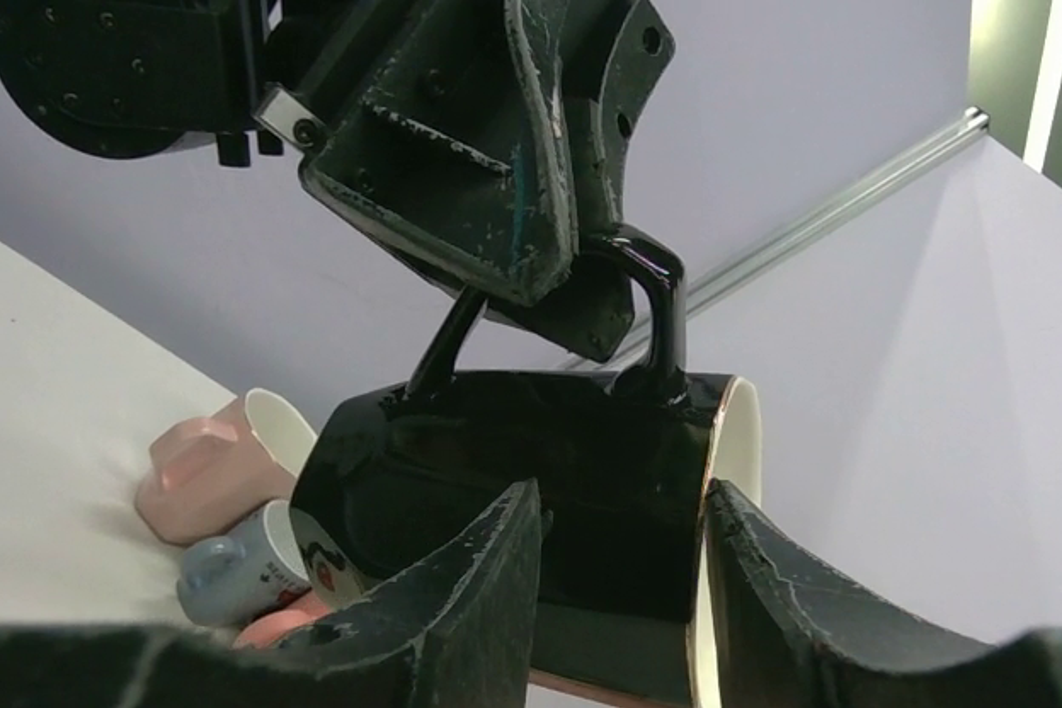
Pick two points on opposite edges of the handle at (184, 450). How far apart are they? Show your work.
True size ≈ 5.7 cm
Edge pixels: (156, 470), (225, 422)
Apparent size = √((225 - 156)² + (470 - 422)²) = 84 px
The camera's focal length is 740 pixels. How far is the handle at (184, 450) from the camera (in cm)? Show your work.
Distance from the camera = focal length · true size / apparent size = 740 · 5.7 / 84 = 50.2 cm
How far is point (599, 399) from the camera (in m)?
0.16
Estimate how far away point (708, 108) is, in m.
0.80
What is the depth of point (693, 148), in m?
0.83
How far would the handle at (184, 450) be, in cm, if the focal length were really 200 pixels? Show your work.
Distance from the camera = focal length · true size / apparent size = 200 · 5.7 / 84 = 13.6 cm
